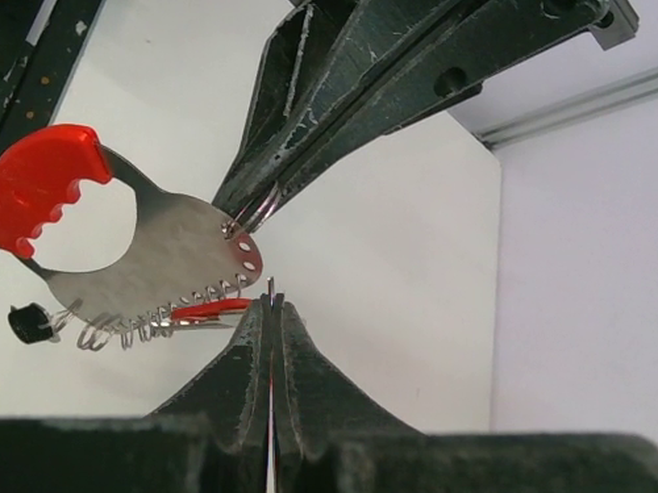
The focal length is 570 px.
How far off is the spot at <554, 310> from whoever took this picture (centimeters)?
Close to 85.9 centimeters.

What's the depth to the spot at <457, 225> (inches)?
34.7 inches from the camera.

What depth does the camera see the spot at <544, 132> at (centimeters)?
99.3 centimeters or so.

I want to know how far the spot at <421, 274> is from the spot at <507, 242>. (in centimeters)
Around 24.0 centimeters.

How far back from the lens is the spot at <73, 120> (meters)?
0.464 meters or so.

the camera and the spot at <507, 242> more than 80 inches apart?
Nope

